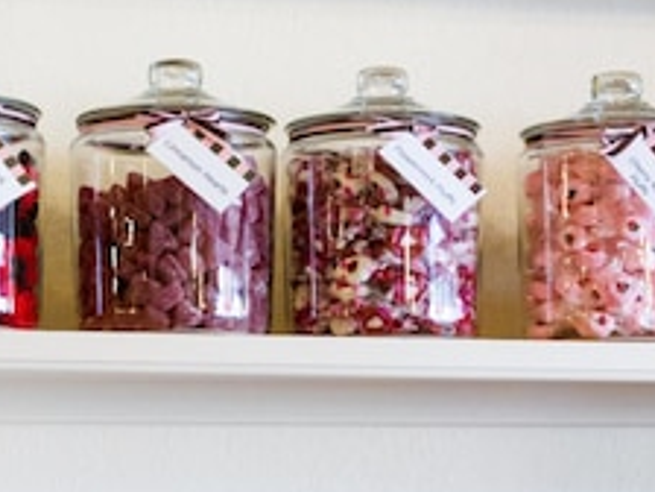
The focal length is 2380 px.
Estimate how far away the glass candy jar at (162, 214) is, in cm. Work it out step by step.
Edges: (174, 60), (174, 333)
True size ≈ 20.7 cm
Size in pixels = 333 − 60 = 273 px
Distance = focal length × true size / size in pixels = 2380 × 20.7 / 273 = 180.5 cm
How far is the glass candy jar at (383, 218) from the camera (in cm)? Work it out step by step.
Edges: (385, 65), (385, 336)
True size ≈ 20.7 cm
Size in pixels = 336 − 65 = 271 px
Distance = focal length × true size / size in pixels = 2380 × 20.7 / 271 = 181.8 cm
